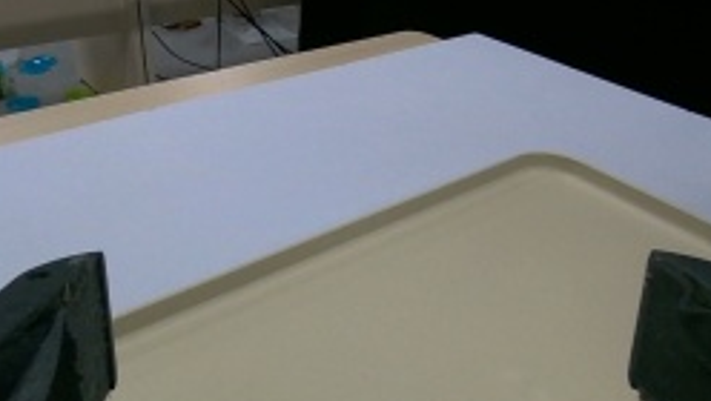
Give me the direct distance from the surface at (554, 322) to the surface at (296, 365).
About 13.9 cm.

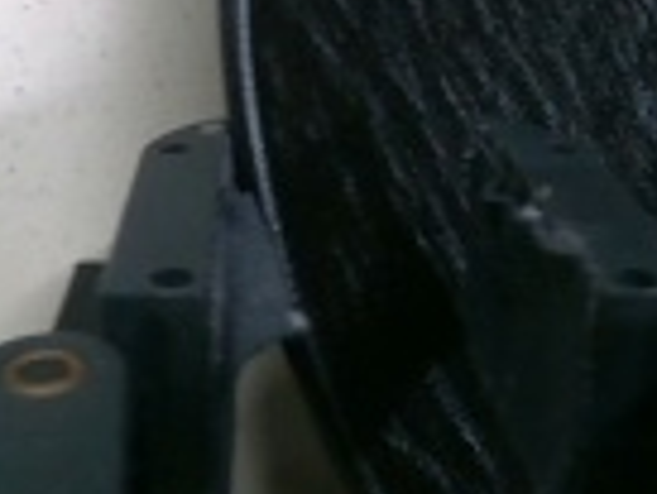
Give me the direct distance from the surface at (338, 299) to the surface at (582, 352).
About 3.0 cm.

